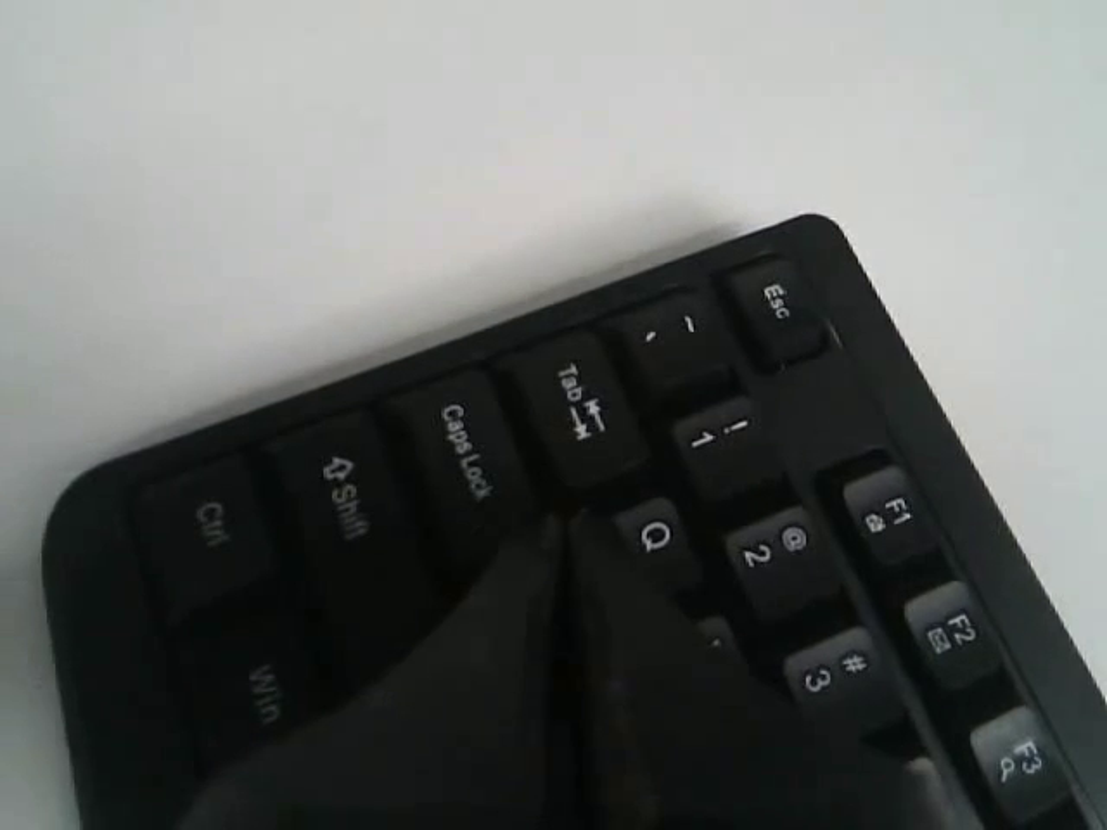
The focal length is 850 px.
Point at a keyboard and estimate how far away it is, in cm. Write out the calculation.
Location: (732, 402)
Opposite edges: (49, 523), (1002, 523)
Span in the image = 1002 - 49 = 953 px
True span ≈ 14.5 cm
Depth = focal length · true span / span in the image = 850 · 14.5 / 953 = 12.9 cm
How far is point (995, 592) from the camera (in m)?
0.132
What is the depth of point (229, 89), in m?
0.163
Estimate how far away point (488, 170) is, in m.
0.165
